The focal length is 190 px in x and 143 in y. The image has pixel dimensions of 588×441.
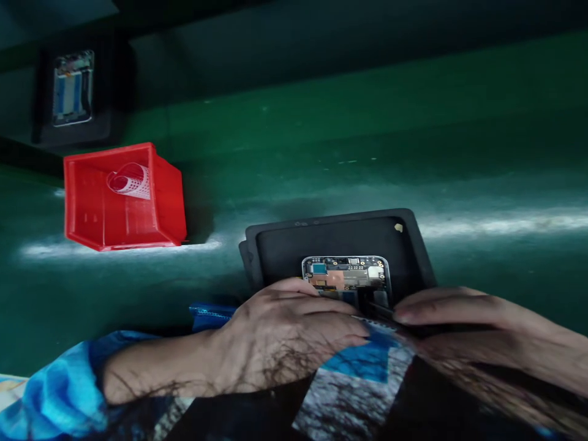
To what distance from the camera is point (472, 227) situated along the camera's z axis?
24.6cm

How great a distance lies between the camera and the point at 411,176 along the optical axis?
0.248 meters

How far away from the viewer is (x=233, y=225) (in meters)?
0.233

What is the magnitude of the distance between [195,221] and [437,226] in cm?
27.7

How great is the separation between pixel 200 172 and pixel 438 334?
297mm

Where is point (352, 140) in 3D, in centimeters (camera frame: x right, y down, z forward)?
(6.6, -12.7, 25.3)

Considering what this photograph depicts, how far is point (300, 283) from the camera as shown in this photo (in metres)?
0.181

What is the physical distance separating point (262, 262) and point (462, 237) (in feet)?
0.693

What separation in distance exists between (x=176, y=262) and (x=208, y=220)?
84 mm

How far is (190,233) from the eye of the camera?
0.751 feet

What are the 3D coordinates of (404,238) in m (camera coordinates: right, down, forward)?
(0.100, 0.023, 0.208)

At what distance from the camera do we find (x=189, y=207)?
0.235 meters

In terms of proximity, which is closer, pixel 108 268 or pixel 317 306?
pixel 317 306

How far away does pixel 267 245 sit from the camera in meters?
0.201

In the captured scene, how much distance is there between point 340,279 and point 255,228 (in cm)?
10.3

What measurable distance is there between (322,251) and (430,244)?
0.121m

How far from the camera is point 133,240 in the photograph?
0.221 m

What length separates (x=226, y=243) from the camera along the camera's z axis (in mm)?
230

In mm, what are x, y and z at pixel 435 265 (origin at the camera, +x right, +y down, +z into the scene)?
(144, 63, 239)

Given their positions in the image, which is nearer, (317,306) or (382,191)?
(317,306)
